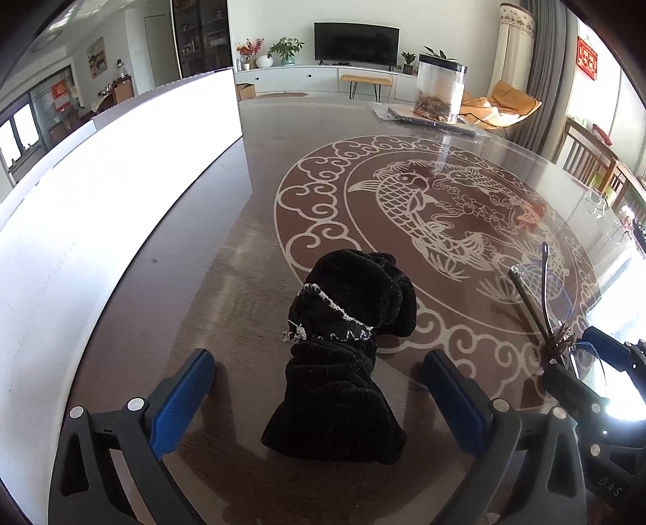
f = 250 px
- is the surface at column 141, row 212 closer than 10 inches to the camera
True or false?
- true
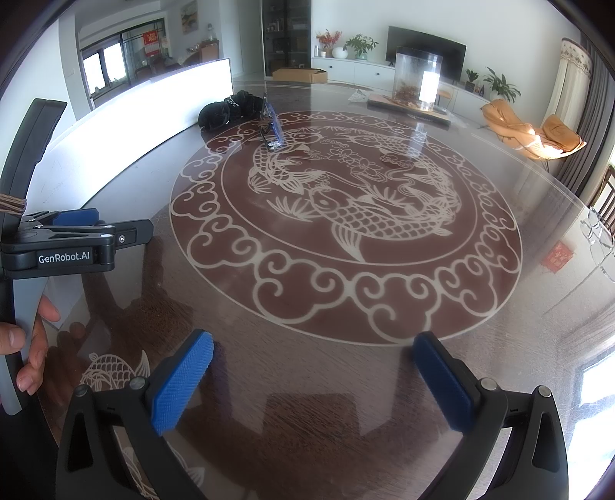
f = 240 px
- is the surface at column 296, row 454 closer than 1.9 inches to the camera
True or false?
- false
